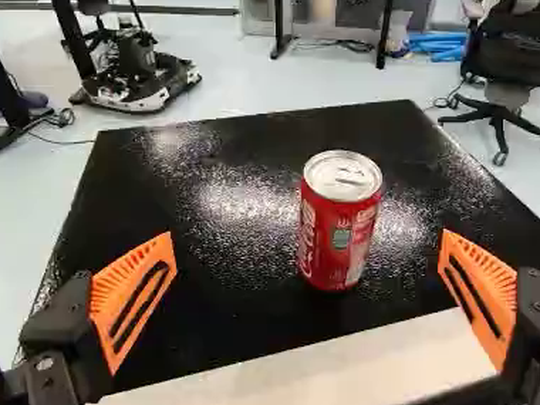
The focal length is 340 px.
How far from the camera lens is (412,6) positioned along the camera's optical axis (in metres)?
2.606

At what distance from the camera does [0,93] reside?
68.43 inches

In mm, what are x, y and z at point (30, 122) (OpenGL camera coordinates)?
(-1303, 443, -1954)

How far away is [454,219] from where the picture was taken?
1.099ft

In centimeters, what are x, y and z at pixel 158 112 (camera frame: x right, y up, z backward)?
(-67.5, 55.3, -211.3)

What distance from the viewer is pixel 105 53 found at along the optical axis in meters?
2.340

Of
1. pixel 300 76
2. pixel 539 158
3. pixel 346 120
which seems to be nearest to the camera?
pixel 346 120

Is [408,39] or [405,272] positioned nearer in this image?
[405,272]

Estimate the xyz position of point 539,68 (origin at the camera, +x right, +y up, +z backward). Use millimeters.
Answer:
(1286, 634, -1438)

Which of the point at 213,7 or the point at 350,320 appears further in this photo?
the point at 213,7

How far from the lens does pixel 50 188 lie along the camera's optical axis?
5.364ft

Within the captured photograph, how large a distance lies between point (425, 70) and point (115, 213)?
2.766 metres

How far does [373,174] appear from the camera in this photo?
0.231m

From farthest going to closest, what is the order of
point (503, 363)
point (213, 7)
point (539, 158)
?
1. point (213, 7)
2. point (539, 158)
3. point (503, 363)

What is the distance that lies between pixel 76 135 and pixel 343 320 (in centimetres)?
205.3

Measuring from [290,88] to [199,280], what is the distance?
2.209m

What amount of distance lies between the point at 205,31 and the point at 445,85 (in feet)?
7.548

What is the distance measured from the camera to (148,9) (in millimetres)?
3862

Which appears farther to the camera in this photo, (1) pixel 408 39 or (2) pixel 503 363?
(1) pixel 408 39

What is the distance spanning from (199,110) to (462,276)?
2.141 meters

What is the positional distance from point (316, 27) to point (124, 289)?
10.740ft

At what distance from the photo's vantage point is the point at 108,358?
0.448 feet

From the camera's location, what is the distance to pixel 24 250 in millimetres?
1379
